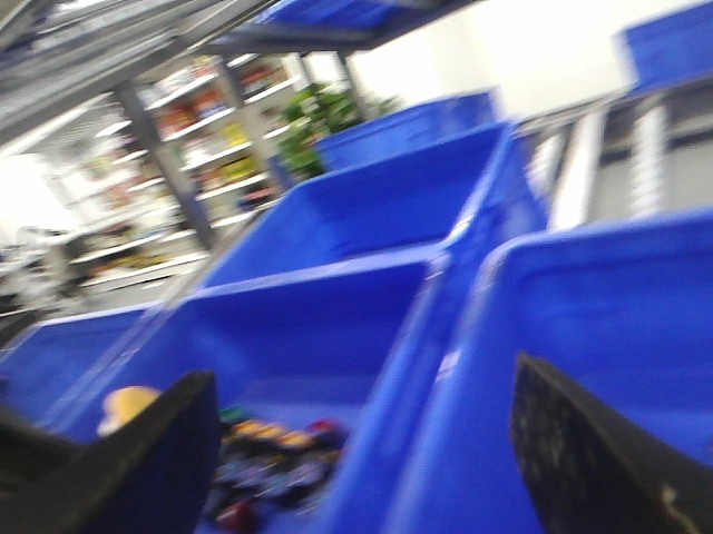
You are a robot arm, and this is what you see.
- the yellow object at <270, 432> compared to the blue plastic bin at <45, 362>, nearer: yellow object
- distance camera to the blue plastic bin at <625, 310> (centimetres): 46.0
